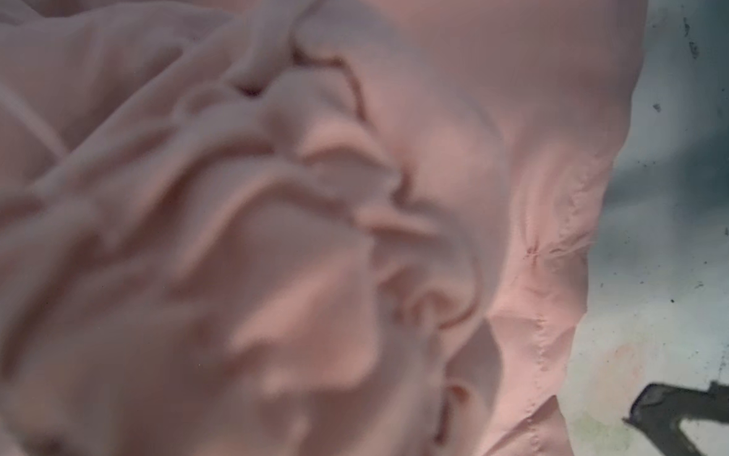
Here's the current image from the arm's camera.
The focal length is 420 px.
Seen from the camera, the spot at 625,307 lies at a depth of 11.0 in.
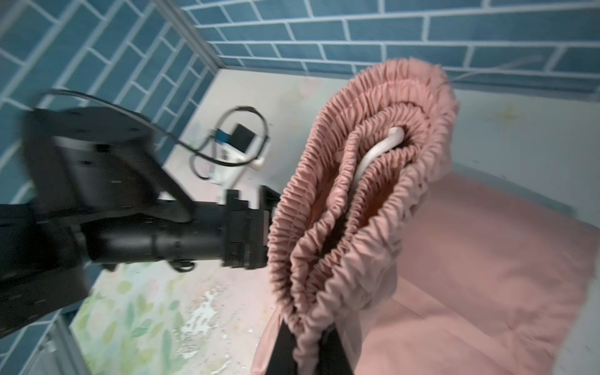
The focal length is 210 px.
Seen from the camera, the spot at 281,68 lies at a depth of 20.4 in.
